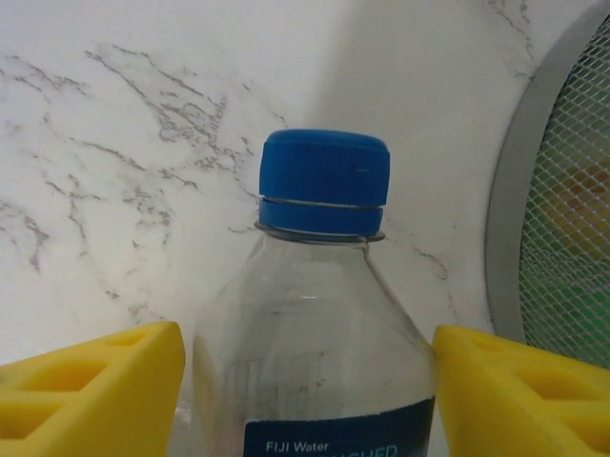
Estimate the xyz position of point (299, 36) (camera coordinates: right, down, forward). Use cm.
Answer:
(-0.1, -5.8, 11.3)

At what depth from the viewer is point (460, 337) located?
0.082 meters

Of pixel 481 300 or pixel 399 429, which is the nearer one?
pixel 399 429

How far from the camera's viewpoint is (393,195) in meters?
0.127

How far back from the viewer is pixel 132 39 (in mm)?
101

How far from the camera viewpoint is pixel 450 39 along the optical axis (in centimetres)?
12.6

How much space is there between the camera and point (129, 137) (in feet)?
0.339

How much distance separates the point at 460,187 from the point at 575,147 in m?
0.035

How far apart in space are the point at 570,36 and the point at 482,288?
9.6 centimetres

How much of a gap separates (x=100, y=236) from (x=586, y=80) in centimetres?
15.3

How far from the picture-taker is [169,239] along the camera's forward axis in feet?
0.360

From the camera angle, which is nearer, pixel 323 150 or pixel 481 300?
pixel 323 150

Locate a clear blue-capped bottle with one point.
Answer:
(324, 171)

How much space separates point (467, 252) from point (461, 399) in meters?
0.071

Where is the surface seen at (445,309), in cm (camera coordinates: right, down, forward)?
(5.3, 3.1, 13.9)

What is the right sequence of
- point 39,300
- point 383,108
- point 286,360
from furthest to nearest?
point 383,108 > point 39,300 > point 286,360

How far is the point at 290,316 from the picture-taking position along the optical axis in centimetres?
7.8

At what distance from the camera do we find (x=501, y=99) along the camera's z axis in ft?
0.440
